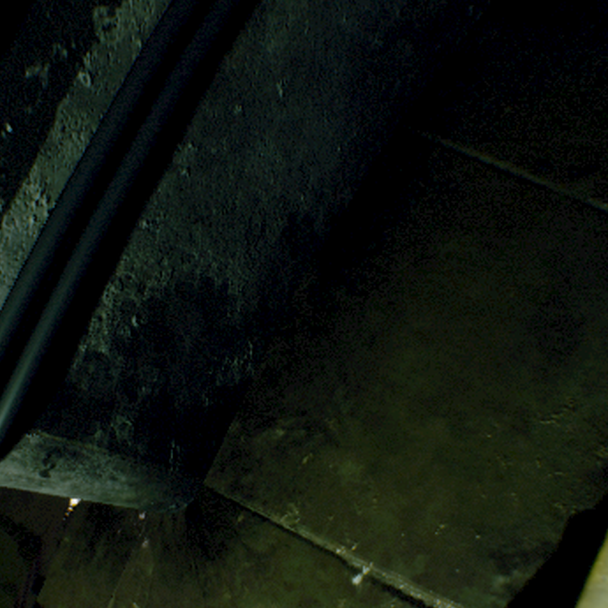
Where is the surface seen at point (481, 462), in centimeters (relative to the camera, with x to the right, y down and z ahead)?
(57, 52, 185)

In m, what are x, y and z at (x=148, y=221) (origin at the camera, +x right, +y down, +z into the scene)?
(-0.48, -0.25, 1.73)

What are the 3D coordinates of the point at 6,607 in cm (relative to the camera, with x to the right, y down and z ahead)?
(-207, 210, 346)

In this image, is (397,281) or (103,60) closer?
(103,60)

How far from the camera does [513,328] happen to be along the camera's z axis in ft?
6.59

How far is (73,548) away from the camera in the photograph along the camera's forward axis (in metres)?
2.61

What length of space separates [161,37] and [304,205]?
92 cm

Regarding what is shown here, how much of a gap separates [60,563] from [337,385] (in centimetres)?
193

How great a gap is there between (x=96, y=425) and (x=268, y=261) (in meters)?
0.94

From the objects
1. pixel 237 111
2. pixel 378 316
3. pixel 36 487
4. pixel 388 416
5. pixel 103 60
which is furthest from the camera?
pixel 378 316

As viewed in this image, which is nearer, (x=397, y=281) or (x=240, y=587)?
(x=240, y=587)

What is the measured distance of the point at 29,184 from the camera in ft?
4.54

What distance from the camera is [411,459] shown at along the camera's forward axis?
6.40ft

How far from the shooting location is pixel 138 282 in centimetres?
175

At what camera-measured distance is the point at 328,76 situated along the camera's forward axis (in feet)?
7.14

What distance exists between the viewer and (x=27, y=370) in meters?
1.39

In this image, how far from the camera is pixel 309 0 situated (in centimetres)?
198

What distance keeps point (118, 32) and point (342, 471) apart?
154 centimetres

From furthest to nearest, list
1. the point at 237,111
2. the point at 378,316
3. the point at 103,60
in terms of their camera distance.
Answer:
the point at 378,316, the point at 237,111, the point at 103,60

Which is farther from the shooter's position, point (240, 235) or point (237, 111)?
point (240, 235)

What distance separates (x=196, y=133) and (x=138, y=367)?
763mm

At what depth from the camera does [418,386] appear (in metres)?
2.06

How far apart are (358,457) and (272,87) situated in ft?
4.28
